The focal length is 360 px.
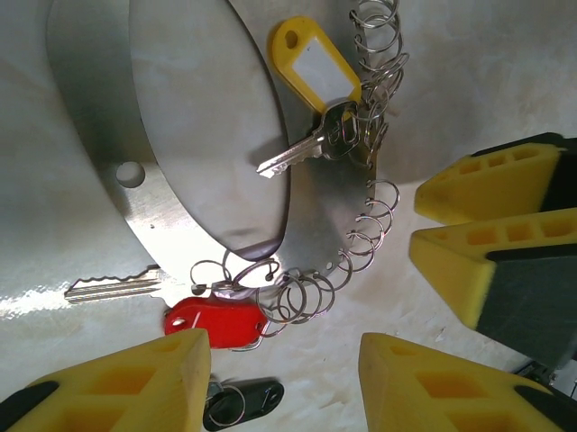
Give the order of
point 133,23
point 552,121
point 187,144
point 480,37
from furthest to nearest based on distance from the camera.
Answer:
point 552,121, point 480,37, point 187,144, point 133,23

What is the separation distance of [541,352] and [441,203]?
7.7cm

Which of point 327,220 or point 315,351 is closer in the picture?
point 327,220

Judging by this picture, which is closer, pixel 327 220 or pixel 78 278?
pixel 78 278

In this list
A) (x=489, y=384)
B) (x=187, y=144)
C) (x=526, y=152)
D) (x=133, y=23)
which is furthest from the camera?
(x=526, y=152)

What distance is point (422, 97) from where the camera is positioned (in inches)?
7.43

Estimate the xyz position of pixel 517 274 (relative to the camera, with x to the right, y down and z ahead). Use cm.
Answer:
(7.7, 1.9, 11.6)

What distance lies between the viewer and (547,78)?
0.842 ft

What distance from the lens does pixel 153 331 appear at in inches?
5.64

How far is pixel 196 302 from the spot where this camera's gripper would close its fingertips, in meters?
0.063

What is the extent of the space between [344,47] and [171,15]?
0.074 meters

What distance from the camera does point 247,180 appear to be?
14.6 cm

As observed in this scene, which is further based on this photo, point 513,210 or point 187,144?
point 513,210

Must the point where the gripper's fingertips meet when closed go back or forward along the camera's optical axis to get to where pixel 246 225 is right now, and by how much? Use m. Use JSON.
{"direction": "forward", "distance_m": 0.059}

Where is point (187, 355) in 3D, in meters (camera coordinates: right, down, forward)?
(-0.020, 0.029, 0.075)

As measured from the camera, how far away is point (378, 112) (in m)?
0.171

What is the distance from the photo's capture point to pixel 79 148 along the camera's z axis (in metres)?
0.110

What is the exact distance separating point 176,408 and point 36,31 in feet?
0.340

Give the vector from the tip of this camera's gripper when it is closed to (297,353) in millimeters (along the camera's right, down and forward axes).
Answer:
(7, 40, 101)

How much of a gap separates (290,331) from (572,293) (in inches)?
4.78

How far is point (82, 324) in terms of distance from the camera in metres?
0.126

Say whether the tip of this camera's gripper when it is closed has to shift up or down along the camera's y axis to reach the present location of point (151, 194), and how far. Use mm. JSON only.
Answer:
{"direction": "up", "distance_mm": 43}

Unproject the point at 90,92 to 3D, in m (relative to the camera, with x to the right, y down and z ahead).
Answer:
(-0.058, -0.038, 0.106)

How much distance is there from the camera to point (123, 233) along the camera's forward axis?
12.5 cm

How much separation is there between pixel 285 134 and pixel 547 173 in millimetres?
116

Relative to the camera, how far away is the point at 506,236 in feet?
0.418

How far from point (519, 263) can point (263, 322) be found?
0.109 metres
